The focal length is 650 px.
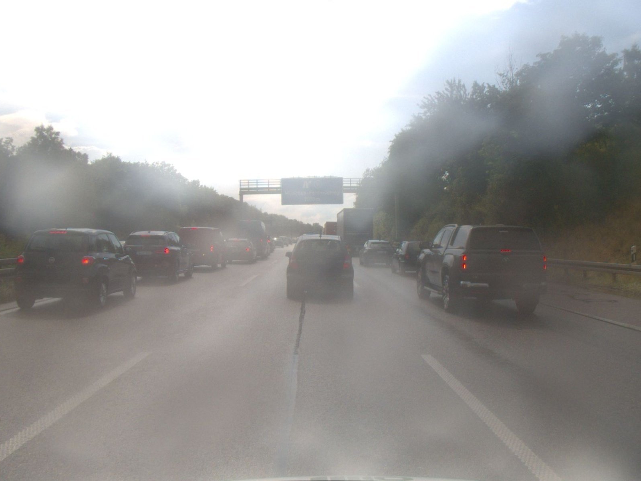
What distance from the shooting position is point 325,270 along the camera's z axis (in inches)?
634

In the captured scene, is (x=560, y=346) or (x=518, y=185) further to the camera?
(x=518, y=185)

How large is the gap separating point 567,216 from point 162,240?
994 inches

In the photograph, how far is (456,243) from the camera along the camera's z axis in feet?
46.1

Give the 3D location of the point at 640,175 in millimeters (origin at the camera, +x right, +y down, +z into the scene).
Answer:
(17162, -3321, 34459)

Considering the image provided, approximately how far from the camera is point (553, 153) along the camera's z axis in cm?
3884

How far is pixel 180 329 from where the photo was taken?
35.6 feet

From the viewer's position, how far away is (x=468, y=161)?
57962mm

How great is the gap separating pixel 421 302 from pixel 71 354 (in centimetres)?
909

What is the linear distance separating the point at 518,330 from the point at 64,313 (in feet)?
28.6

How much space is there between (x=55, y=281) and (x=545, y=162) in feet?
104

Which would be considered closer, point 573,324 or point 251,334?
point 251,334

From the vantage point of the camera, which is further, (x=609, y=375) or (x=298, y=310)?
(x=298, y=310)

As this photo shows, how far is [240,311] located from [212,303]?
1513mm

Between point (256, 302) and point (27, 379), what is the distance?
8688 mm

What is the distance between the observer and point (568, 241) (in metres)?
35.0

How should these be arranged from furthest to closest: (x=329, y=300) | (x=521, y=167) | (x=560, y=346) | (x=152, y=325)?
(x=521, y=167)
(x=329, y=300)
(x=152, y=325)
(x=560, y=346)

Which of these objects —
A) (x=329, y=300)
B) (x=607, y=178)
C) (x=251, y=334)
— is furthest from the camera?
(x=607, y=178)

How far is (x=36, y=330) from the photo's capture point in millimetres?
10662

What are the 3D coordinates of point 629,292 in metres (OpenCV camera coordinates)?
(9.19, 1.48, 19.17)

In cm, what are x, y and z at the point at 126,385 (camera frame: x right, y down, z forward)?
(-200, 143, 671)

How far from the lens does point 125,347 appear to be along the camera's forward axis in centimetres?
899

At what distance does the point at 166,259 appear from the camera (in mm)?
21145
